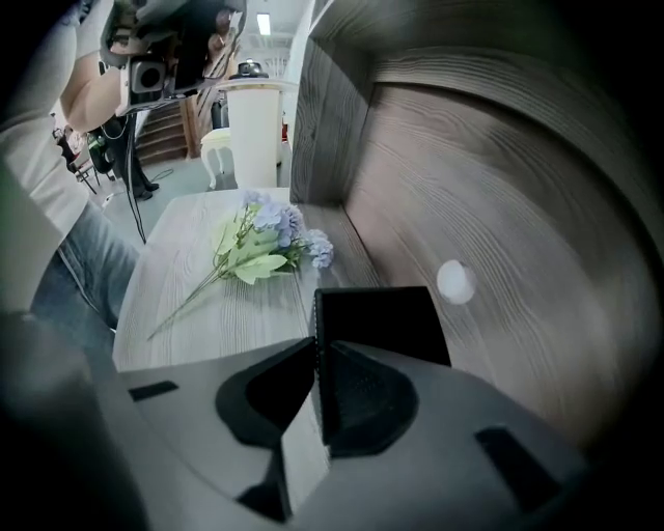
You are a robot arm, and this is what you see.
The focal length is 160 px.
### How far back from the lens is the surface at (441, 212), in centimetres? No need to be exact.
15 centimetres

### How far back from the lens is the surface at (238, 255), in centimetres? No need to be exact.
19 centimetres

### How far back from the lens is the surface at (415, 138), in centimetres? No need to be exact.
16 centimetres

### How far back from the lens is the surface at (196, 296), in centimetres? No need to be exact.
19 centimetres

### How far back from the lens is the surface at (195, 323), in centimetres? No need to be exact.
17 centimetres

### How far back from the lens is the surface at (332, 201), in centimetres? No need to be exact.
38 centimetres

